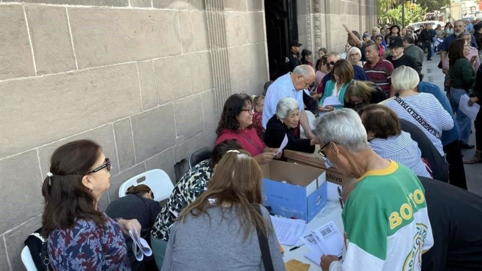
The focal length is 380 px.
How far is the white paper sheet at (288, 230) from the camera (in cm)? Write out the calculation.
Opposite edges: (272, 223), (306, 223)
Actual span ≈ 21.6 cm
Apparent span = 306 - 272 = 34 px
Distance from the camera = focal length × actual span / apparent span = 380 × 21.6 / 34 = 241.4 cm
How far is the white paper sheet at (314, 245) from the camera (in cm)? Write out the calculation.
Opposite edges: (305, 234), (321, 256)
Actual span ≈ 15.8 cm
Apparent span = √((321 - 305)² + (256 - 234)²) = 27 px
Distance from the camera = focal length × actual span / apparent span = 380 × 15.8 / 27 = 222.4 cm
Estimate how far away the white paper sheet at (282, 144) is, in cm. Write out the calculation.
Opposite edges: (287, 134), (276, 156)
Actual span ≈ 19.1 cm
Apparent span = √((287 - 276)² + (156 - 134)²) = 25 px
Distance from the camera = focal length × actual span / apparent span = 380 × 19.1 / 25 = 290.3 cm
